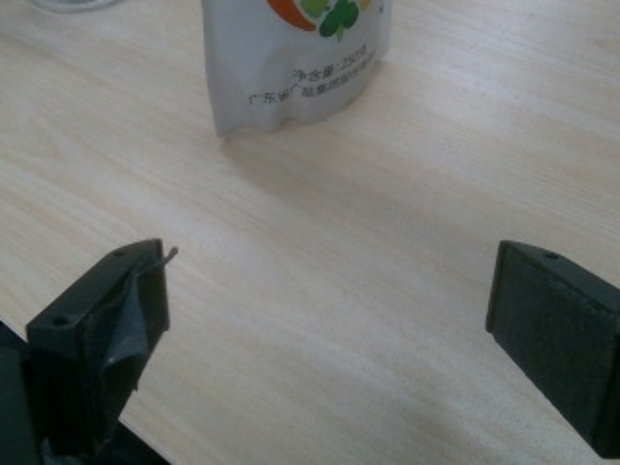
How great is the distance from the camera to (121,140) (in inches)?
7.26

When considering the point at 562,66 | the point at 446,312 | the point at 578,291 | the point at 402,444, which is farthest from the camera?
the point at 562,66

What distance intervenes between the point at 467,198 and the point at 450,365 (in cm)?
6.6

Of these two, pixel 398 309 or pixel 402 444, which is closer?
pixel 402 444

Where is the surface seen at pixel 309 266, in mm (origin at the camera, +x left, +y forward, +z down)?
(1, 147, 12)

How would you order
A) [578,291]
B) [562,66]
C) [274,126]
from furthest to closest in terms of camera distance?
[562,66] > [274,126] > [578,291]

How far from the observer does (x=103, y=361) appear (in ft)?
0.219

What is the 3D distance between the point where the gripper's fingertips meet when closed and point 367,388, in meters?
0.043

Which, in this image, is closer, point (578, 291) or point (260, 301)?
point (578, 291)

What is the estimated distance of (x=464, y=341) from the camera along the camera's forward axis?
13.1cm

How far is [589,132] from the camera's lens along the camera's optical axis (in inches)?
7.12

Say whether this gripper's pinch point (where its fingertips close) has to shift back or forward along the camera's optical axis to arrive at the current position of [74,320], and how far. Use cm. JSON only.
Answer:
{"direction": "back", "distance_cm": 5.1}

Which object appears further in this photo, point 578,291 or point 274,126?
point 274,126

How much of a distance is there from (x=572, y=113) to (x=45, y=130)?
237mm

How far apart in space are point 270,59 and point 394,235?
77 millimetres

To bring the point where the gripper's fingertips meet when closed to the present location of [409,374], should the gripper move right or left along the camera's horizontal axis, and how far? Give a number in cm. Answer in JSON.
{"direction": "right", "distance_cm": 2.7}

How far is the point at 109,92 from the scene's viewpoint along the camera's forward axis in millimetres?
203

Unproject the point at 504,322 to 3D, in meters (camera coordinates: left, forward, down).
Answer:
(-0.043, 0.095, 0.020)

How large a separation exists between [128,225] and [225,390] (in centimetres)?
7.5

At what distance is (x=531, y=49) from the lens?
0.211m

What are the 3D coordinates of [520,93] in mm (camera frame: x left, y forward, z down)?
(-94, 194, -62)

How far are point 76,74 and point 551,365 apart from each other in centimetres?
23.7

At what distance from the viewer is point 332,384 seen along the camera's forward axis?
0.410ft

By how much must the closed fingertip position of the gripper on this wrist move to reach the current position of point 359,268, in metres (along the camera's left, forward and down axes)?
(-0.014, 0.033, 0.006)

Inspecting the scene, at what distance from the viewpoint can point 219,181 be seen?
0.170 meters

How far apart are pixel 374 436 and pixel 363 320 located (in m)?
0.034

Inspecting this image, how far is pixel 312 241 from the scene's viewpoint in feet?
0.501
